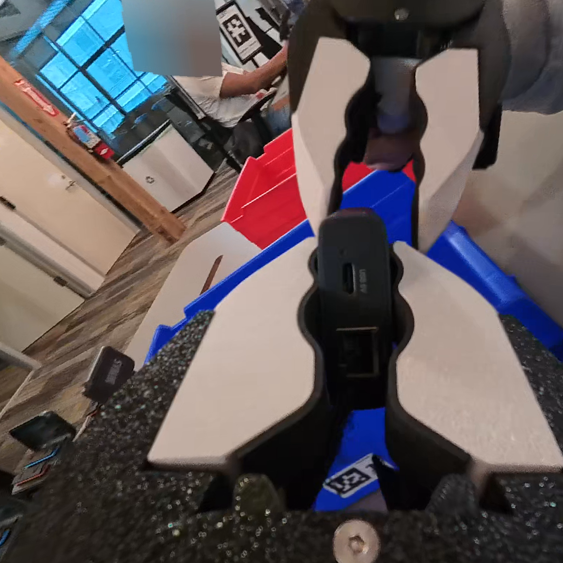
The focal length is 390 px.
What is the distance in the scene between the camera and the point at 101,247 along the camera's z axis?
5.031 meters

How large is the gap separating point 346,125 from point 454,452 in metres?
0.133

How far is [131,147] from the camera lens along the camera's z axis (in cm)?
506.0

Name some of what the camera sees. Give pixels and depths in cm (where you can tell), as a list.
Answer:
- red bin (270, 191)
- blue bin (491, 276): 23.8 cm
- slim black power bank (353, 291): 9.6 cm

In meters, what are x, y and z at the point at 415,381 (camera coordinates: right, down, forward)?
(0.027, 0.020, 0.073)

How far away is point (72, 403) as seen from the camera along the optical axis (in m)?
2.844

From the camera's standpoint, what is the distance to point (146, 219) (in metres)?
3.891

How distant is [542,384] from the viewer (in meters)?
0.068

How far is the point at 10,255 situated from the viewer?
14.070ft

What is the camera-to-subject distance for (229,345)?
0.088m

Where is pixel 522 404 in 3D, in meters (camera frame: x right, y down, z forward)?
(0.045, 0.023, 0.065)

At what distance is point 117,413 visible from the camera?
0.254 feet
